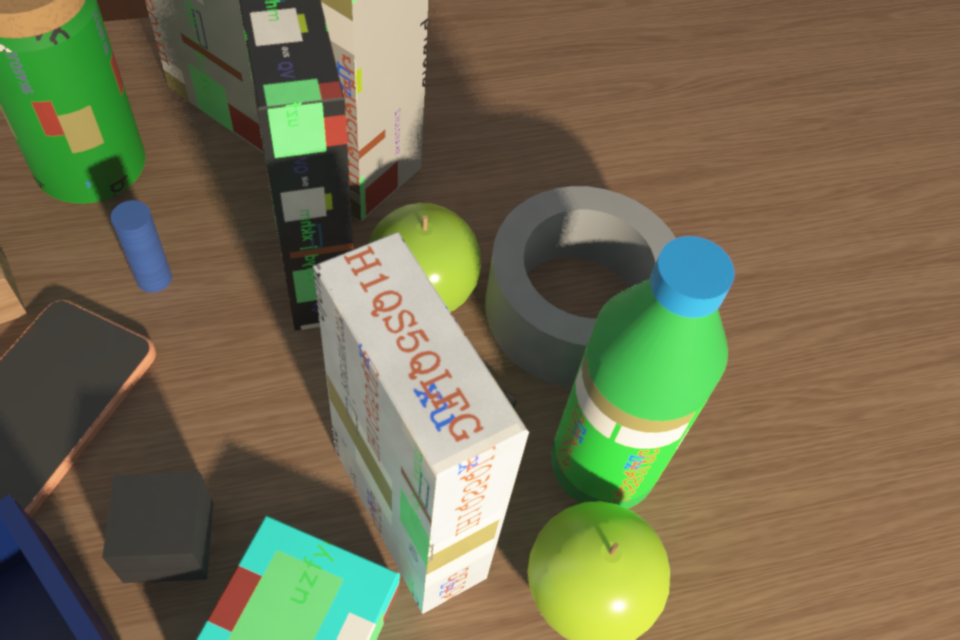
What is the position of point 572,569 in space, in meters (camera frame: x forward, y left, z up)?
(0.426, -0.042, -0.113)

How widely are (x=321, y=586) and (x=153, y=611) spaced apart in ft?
0.288

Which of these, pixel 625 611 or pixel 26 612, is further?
pixel 26 612

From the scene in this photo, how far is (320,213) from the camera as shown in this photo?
1.521 feet

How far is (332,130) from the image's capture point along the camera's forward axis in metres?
0.417

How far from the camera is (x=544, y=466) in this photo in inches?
20.29

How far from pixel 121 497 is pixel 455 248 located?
21.2 cm

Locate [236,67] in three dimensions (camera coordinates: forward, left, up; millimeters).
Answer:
(564, 146, 152)

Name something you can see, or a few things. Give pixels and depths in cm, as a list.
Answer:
- bottle [645,376]: 39.1 cm
- box [416,418]: 33.1 cm

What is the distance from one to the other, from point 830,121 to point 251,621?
0.517 m

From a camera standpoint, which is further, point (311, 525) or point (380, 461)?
point (311, 525)

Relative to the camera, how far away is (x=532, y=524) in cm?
49.7

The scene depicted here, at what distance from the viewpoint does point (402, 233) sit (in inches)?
20.36

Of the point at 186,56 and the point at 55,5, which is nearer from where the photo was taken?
the point at 55,5

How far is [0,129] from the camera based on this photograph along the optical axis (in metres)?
0.611

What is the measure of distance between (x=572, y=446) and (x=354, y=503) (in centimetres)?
12.0

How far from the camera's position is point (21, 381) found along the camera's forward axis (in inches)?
20.01

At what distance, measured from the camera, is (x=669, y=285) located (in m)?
0.358
